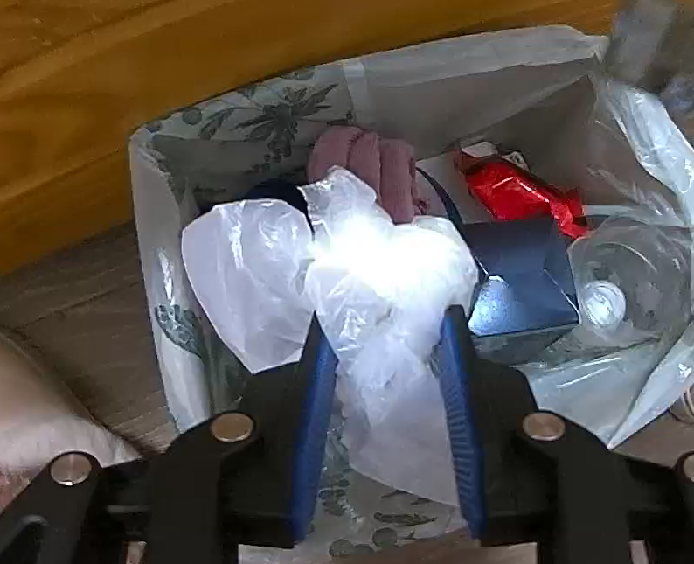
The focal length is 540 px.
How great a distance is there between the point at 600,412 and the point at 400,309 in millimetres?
170

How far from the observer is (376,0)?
199 millimetres

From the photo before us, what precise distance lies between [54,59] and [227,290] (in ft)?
0.34

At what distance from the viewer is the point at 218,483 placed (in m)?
0.07

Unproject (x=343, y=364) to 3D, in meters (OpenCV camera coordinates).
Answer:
(-0.001, 0.018, 0.118)

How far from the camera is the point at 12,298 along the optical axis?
1.251ft

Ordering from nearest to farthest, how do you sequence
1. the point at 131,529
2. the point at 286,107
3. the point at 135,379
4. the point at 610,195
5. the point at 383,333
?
1. the point at 131,529
2. the point at 383,333
3. the point at 286,107
4. the point at 610,195
5. the point at 135,379

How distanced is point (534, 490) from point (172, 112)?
8.39 inches

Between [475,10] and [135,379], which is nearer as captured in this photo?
[475,10]

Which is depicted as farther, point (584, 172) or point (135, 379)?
point (135, 379)

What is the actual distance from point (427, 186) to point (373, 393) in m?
0.18

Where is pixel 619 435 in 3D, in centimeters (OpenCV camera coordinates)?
(12.2, 7.5, 21.7)

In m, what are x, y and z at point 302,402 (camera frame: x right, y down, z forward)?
(-0.008, 0.021, 0.091)

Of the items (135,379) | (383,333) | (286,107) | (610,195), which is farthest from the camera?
(135,379)

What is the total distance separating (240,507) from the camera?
0.07 m

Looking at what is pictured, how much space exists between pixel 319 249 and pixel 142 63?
115 mm

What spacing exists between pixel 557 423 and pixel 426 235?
2.35 inches

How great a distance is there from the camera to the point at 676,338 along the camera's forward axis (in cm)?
24.2

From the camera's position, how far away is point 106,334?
38.8 cm

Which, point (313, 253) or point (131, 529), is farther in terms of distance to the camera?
point (313, 253)

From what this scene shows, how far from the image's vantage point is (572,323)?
25.7 centimetres

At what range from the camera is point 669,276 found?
256mm

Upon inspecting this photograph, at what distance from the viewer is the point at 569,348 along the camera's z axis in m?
0.28
